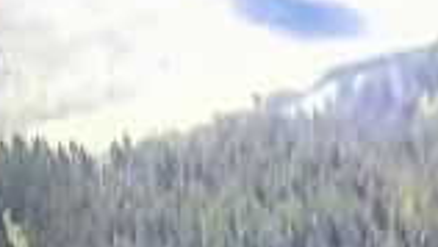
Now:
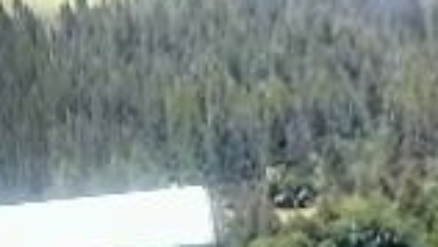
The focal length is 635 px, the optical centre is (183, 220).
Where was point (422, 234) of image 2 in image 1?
out of view
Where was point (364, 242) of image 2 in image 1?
out of view
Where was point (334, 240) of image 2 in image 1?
out of view
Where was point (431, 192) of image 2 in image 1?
out of view
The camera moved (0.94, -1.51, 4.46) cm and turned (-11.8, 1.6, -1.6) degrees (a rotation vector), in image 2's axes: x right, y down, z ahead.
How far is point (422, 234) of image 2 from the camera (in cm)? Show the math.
In image 1: out of view, so can't triangulate
Depth by eye ≈ 31.1 cm
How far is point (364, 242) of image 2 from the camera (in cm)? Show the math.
In image 1: out of view, so can't triangulate
Depth by eye ≈ 31.7 cm
